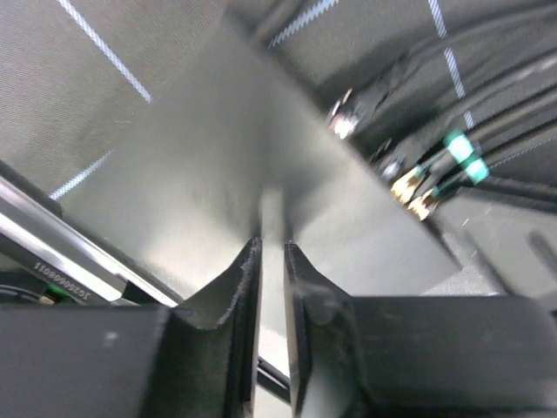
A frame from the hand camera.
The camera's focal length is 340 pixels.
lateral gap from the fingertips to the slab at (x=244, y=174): Left: 1.1 cm
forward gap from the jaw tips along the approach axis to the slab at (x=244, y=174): 2.2 cm
